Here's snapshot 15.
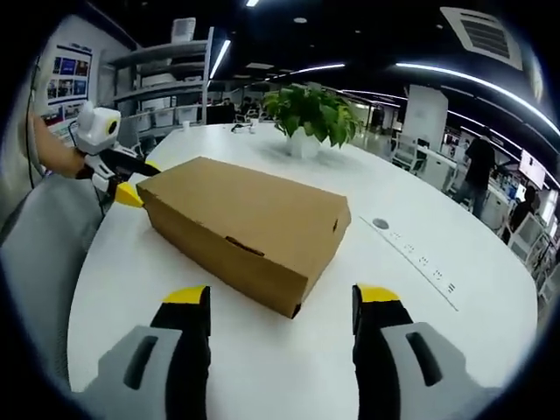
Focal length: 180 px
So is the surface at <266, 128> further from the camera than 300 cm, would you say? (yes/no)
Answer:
No.
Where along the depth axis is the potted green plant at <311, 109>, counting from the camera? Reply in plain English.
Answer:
The picture puts the potted green plant at <311, 109> at a depth of 56.1 cm.
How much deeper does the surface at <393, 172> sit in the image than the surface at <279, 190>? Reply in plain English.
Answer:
Relative to the camera, the surface at <393, 172> is deeper than the surface at <279, 190> by 46.0 cm.
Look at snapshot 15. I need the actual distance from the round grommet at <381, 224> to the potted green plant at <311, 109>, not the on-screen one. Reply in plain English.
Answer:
The actual distance between the round grommet at <381, 224> and the potted green plant at <311, 109> is close to 43.7 cm.
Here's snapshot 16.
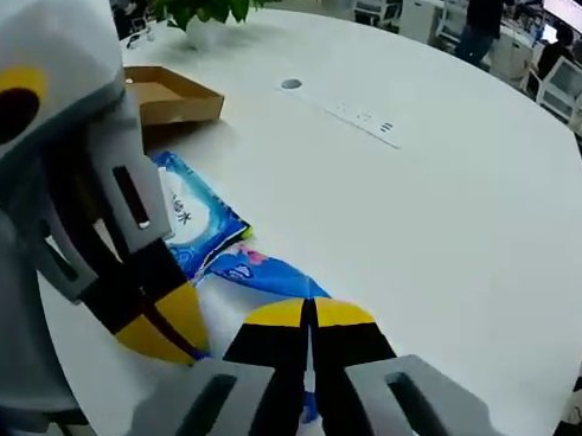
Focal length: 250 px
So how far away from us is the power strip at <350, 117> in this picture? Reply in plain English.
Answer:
The camera sees the power strip at <350, 117> at a depth of 37.3 cm.
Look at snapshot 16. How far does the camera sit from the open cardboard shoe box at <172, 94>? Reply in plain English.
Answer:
The z-distance from the camera to the open cardboard shoe box at <172, 94> is 43.5 cm.
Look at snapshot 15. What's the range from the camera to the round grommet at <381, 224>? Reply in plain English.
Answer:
Relative to the camera, the round grommet at <381, 224> sits at a depth of 35.6 cm.
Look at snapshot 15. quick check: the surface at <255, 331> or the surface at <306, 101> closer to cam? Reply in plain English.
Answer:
The surface at <255, 331> and the surface at <306, 101> differ in depth, and the closer of them is the surface at <255, 331>.
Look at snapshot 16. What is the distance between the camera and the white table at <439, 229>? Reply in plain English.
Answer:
Along the camera's viewing axis, the white table at <439, 229> is 25.5 cm out.
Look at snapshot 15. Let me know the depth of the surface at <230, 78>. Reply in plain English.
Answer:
Relative to the camera, the surface at <230, 78> sits at a depth of 537.1 cm.
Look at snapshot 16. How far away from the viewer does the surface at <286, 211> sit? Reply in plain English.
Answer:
The z-distance from the camera to the surface at <286, 211> is 28.4 cm.
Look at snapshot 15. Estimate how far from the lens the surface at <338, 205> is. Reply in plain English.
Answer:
The surface at <338, 205> has a depth from the camera of 22.1 cm.
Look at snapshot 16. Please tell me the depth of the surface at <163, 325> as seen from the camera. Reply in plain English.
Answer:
From the look of it, the surface at <163, 325> is 9.9 cm from the camera.
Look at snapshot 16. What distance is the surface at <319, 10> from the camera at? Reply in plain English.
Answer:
The depth of the surface at <319, 10> is 344.8 cm.
